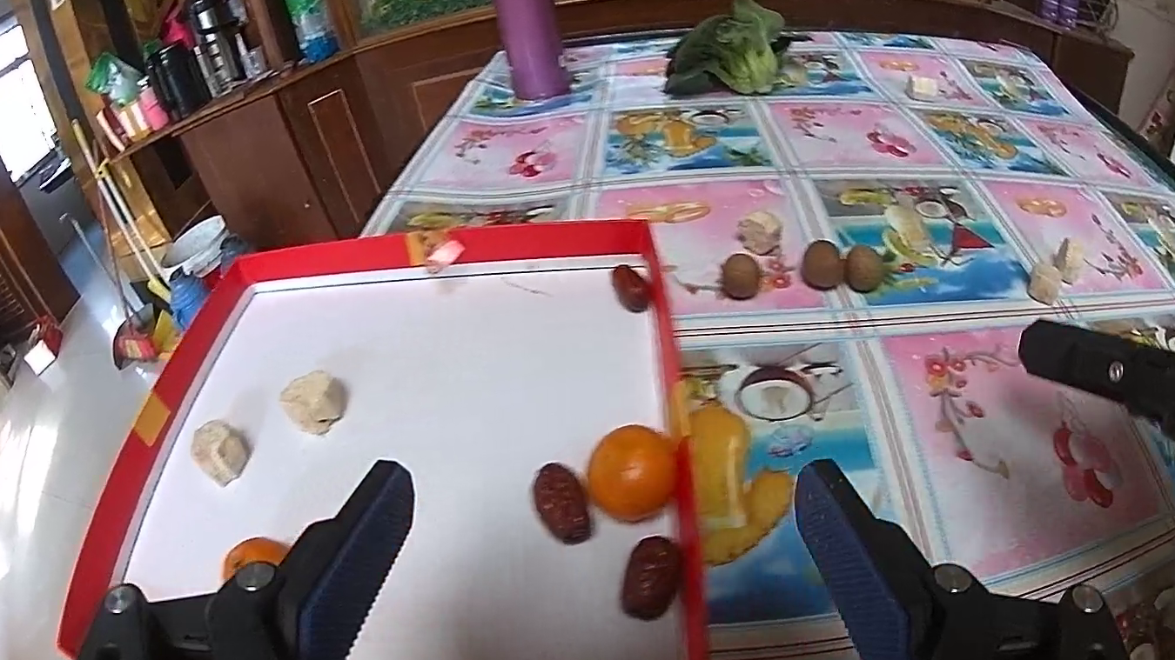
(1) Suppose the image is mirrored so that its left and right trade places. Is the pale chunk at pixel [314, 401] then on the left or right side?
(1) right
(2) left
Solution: 1
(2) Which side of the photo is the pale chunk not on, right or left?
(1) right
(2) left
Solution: 1
